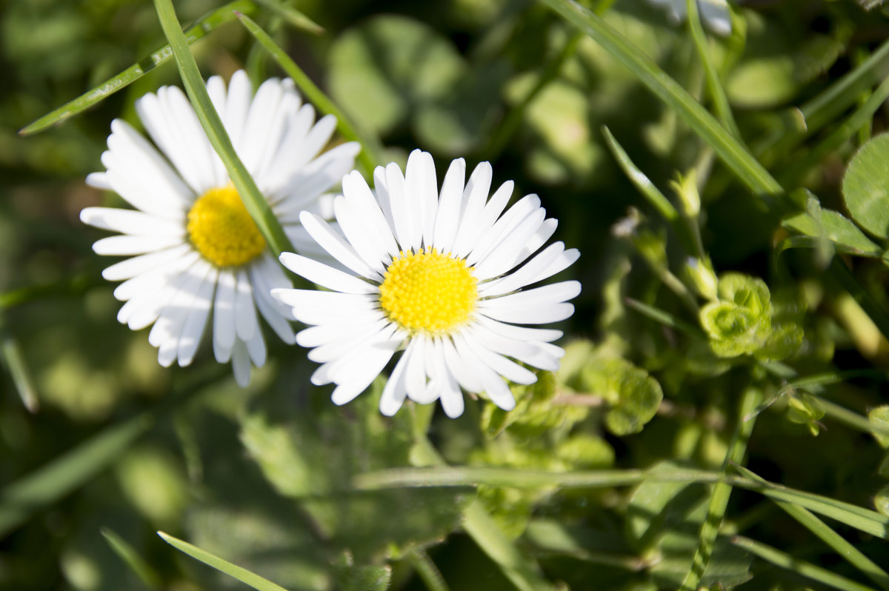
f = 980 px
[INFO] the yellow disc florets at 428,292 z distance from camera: 69 mm
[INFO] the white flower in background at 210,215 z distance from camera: 77 mm
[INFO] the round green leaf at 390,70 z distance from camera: 97 mm
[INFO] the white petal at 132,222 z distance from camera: 75 mm
